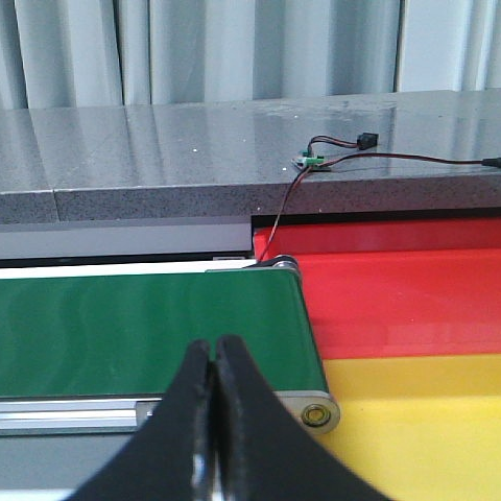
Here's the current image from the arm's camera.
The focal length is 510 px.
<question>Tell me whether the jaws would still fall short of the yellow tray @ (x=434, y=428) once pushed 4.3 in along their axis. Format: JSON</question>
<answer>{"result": true}</answer>
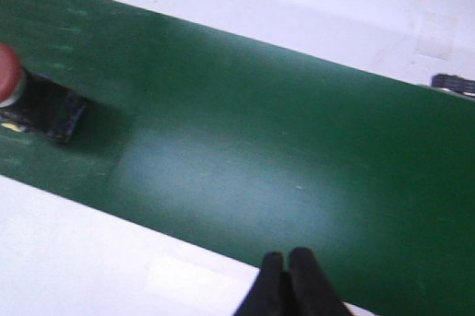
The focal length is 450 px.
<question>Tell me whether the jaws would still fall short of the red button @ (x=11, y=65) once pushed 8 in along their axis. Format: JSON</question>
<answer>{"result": false}</answer>
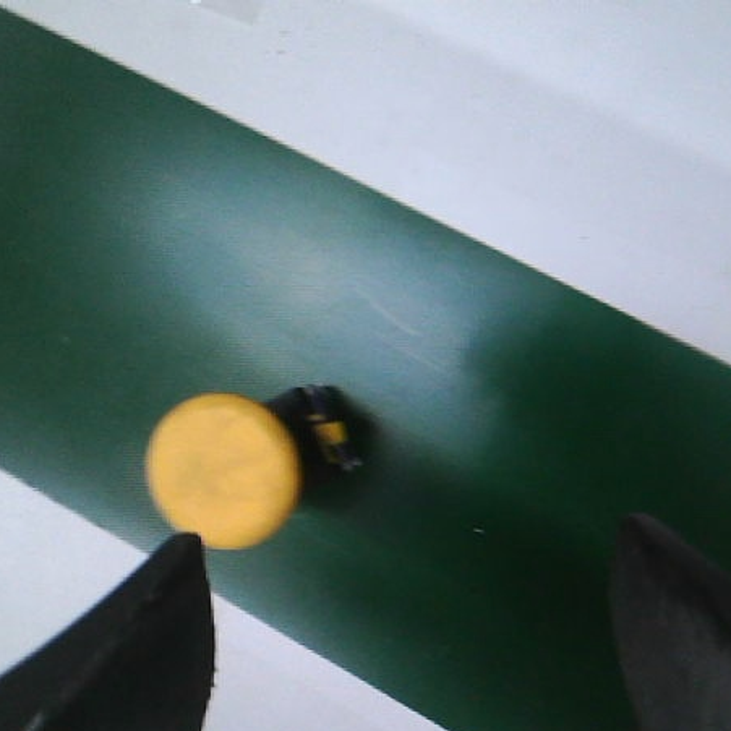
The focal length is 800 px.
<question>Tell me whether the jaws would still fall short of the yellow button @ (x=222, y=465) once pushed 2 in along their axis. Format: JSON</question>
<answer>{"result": true}</answer>
